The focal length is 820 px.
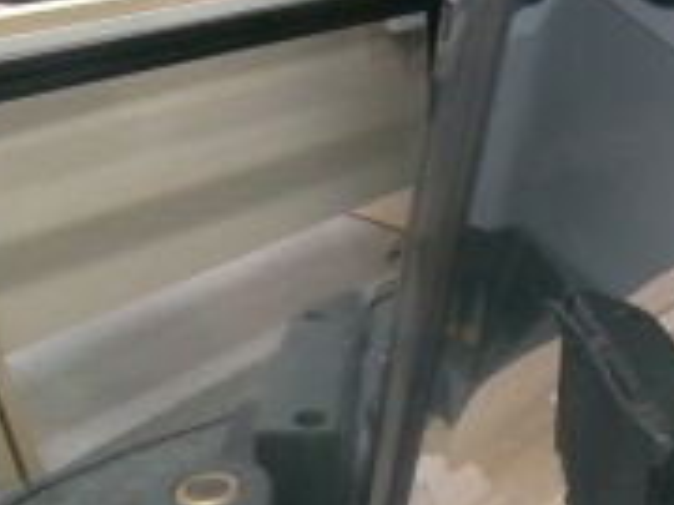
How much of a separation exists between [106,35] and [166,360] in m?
0.924

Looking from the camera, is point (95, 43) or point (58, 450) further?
point (58, 450)

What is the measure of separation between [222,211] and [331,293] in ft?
1.597

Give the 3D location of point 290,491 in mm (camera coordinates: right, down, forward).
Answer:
(-4, 23, 76)

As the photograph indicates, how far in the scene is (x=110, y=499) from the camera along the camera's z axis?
4.356 ft

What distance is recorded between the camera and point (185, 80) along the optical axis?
4.501 feet

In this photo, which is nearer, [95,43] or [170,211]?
[95,43]

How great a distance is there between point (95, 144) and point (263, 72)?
0.329 m

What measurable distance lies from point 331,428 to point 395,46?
1626 mm

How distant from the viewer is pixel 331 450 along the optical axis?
0.075m

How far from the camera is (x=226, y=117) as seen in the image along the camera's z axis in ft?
4.733

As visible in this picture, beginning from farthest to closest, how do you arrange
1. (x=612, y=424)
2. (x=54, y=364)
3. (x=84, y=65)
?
(x=54, y=364), (x=84, y=65), (x=612, y=424)

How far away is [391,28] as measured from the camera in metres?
1.620

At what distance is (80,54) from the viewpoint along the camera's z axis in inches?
34.53

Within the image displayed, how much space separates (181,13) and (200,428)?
779 mm

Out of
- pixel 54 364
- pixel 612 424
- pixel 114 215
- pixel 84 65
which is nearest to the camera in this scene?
pixel 612 424

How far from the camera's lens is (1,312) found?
4.226 ft

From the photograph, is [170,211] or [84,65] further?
[170,211]

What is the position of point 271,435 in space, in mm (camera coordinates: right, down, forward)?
(-6, 17, 76)

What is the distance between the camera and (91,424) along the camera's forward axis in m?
1.524

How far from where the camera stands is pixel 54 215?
4.256ft

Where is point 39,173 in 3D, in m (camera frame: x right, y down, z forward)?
(-0.446, -0.116, 1.265)

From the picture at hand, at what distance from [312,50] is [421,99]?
1.019ft
